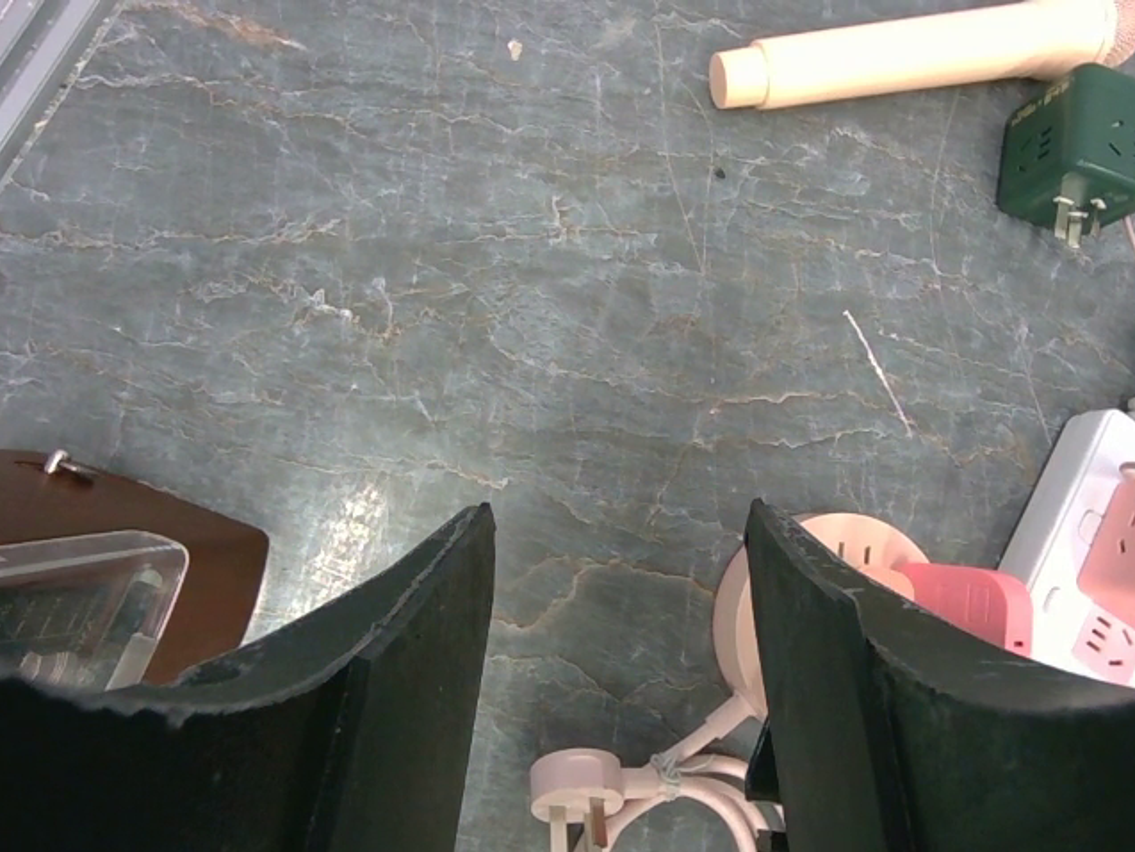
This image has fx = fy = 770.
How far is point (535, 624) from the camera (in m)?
0.327
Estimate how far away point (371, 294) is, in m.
0.330
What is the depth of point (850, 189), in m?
0.390
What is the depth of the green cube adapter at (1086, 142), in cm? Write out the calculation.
Real size ≈ 8.4 cm
Opposite edges: (1072, 245), (1098, 65)
Size in the image = √((1098 − 1072)² + (245 − 65)²) = 182 px
Depth = focal length × real size / size in the image = 770 × 8.4 / 182 = 35.5 cm
